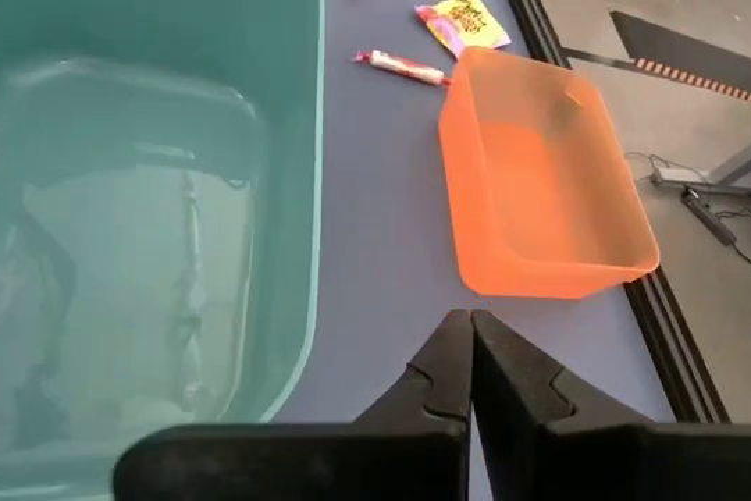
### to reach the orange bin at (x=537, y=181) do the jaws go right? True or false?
true

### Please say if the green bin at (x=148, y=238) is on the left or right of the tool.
Confirmed: left.

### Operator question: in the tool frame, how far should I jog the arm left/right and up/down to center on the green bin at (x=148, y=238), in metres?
The gripper should go 0.167 metres left and 0.025 metres down.

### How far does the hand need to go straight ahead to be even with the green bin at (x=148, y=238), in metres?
About 0.141 metres along the axis.

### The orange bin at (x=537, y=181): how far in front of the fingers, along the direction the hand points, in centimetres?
Something like 29.2 centimetres.

